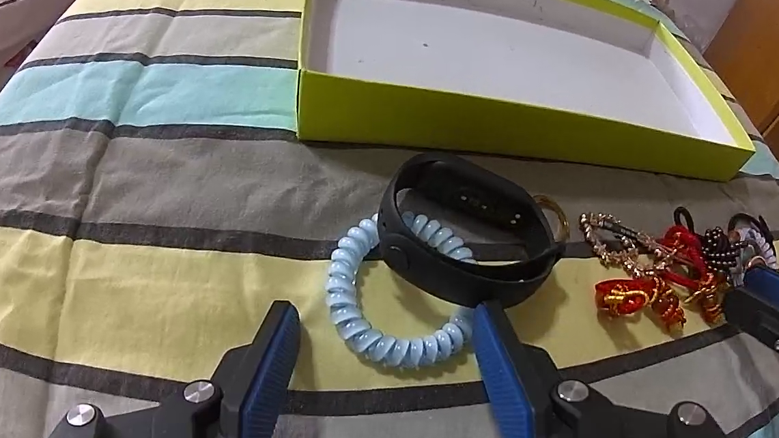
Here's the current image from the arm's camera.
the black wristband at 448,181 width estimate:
6 cm
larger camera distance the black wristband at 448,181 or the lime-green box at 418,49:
the lime-green box
